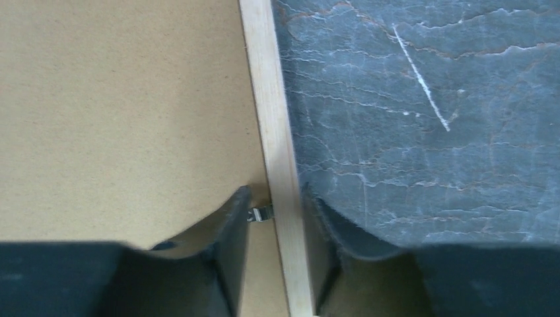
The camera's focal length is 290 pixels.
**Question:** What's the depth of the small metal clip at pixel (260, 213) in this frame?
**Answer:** 15.4 cm

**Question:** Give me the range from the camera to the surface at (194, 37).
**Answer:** 14.6 cm

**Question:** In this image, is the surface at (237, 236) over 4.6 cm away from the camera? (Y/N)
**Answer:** Y

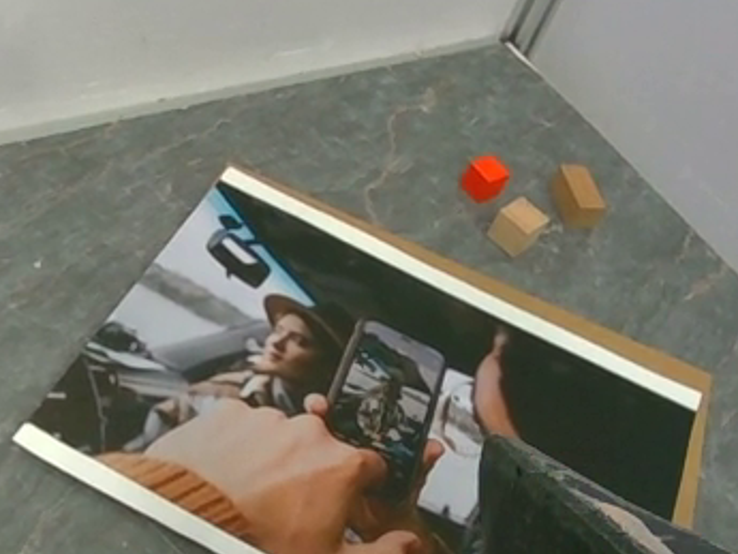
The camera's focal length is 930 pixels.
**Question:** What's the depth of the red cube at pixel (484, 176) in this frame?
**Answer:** 79.1 cm

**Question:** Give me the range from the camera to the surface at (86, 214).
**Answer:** 66.9 cm

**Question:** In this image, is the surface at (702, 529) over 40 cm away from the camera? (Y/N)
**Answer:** Y

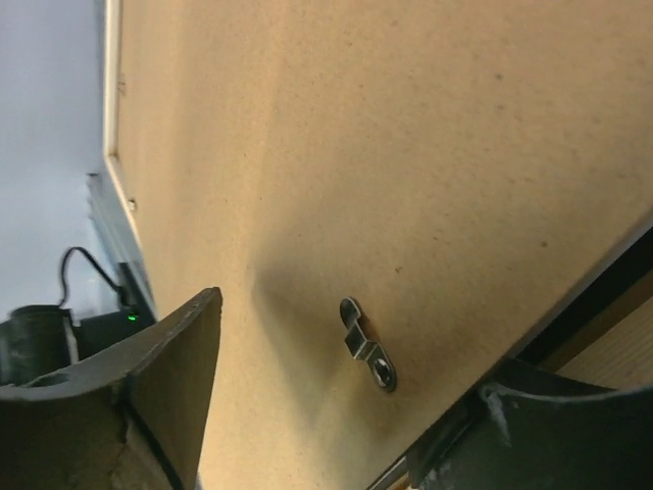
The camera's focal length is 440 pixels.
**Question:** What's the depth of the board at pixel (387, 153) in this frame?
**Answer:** 11.7 cm

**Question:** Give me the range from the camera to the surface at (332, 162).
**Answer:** 13.6 cm

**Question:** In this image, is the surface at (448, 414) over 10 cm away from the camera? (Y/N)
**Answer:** N

